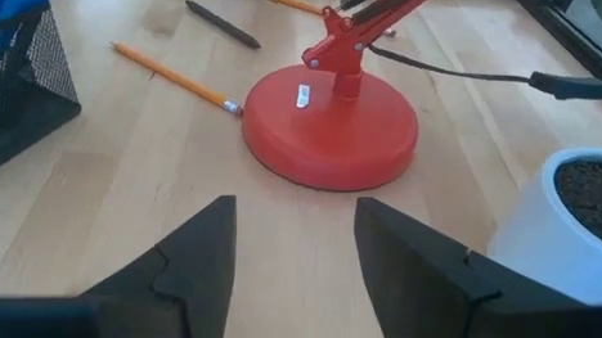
- further back: the spot at pixel (85, 46) or the spot at pixel (435, 10): The spot at pixel (435, 10)
- the spot at pixel (408, 113) ↔ the spot at pixel (435, 10) distance: 31.0 cm
- the spot at pixel (408, 113) range from camera: 36.3 cm
- sensor-to-spot at pixel (494, 274) distance: 7.2 cm
- the spot at pixel (579, 62) depth value: 52.5 cm
- depth to the spot at pixel (369, 66): 46.4 cm
- estimated 3D distance, the spot at pixel (85, 46) to the spot at pixel (494, 274): 47.2 cm
